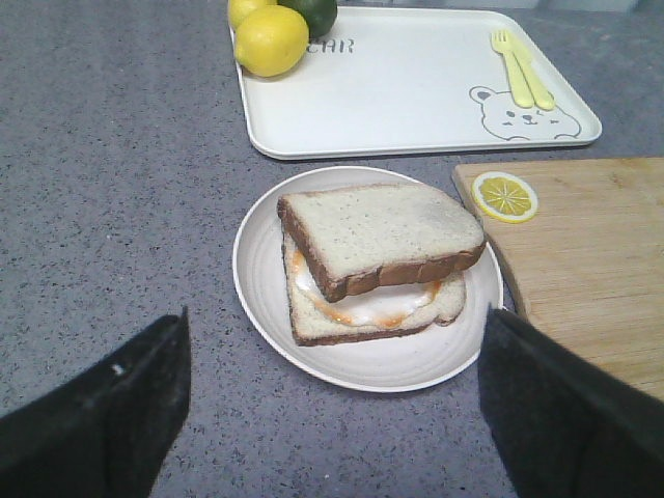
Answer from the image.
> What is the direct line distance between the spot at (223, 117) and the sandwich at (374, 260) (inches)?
9.6 in
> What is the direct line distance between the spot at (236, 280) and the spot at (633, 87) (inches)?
22.3 in
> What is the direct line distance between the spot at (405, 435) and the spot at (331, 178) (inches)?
8.2 in
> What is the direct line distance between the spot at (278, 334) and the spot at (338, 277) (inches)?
2.6 in
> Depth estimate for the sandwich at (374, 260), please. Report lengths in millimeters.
332 mm
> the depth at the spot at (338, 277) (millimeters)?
314 mm
